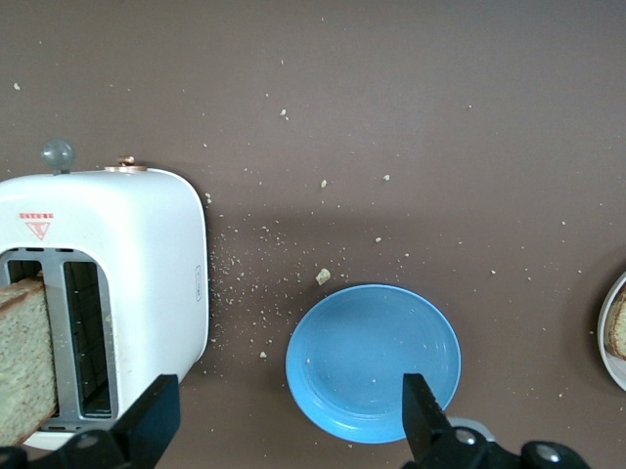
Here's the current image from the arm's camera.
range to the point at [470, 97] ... 15 inches
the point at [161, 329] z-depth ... 12 inches
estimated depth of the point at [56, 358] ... 11 inches
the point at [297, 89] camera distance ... 16 inches
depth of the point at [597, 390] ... 18 inches
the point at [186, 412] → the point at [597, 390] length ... 20 inches
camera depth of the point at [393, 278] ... 17 inches
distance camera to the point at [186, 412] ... 19 inches
